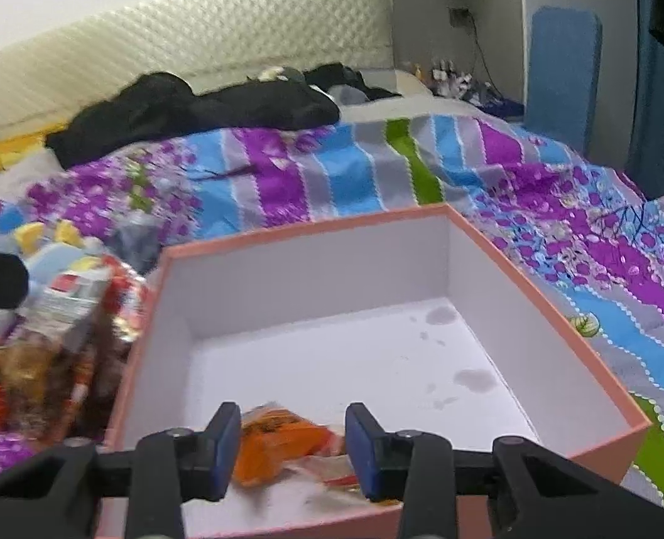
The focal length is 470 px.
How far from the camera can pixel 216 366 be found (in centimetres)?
47.1

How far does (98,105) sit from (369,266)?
0.892 m

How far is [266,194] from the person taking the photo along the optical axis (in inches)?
29.46

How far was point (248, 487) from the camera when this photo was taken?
0.329m

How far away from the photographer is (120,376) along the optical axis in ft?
1.340

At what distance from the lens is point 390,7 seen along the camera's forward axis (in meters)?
1.849

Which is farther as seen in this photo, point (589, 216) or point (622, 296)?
point (589, 216)

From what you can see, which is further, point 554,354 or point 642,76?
point 642,76

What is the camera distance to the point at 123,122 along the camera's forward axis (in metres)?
0.953

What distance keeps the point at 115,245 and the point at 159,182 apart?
0.489ft

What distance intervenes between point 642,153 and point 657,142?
11.8 centimetres

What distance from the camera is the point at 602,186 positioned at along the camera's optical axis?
2.322 feet

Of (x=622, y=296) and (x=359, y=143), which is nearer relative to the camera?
(x=622, y=296)

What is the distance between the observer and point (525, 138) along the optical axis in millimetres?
861

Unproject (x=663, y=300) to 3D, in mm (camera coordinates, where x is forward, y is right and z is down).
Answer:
(478, 418, 31)

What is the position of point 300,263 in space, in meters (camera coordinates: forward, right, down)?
(0.498, -0.033, -0.006)

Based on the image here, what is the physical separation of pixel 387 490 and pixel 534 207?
73.9 centimetres

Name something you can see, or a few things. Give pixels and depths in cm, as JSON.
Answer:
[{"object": "orange packet", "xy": [279, 448], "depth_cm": 32.3}]
